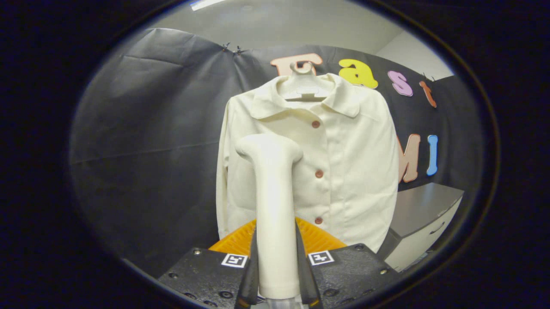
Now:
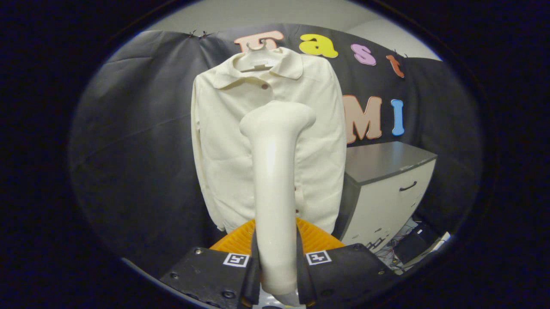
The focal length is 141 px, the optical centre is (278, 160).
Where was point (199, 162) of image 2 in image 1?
[221, 205]
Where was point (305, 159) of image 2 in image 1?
[354, 218]
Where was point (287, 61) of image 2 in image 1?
[342, 92]
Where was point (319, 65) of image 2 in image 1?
[374, 100]
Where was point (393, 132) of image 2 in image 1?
[428, 172]
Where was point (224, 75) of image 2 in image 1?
[265, 102]
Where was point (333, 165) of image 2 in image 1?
[381, 221]
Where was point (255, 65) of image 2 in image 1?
[302, 94]
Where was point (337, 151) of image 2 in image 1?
[389, 206]
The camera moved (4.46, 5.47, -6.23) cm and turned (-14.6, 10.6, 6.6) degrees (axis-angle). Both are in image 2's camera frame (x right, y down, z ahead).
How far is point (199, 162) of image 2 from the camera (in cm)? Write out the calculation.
In image 1: (221, 205)
Lens distortion: too large to triangulate
Estimated depth: about 33.6 cm
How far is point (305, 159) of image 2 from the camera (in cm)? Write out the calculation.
In image 1: (354, 218)
Lens distortion: too large to triangulate
Estimated depth: about 33.2 cm
